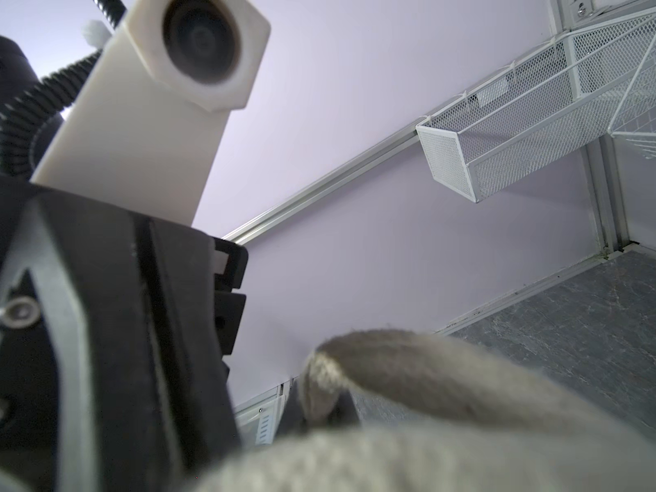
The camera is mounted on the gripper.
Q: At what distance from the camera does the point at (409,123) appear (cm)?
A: 50.6 centimeters
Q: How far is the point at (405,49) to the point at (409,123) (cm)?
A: 11.1 centimeters
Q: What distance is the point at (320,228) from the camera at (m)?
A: 0.573 meters
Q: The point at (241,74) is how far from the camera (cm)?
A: 8.5 centimeters
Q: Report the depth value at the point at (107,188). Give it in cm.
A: 8.8 centimeters
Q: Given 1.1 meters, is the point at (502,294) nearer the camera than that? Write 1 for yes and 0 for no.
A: 1
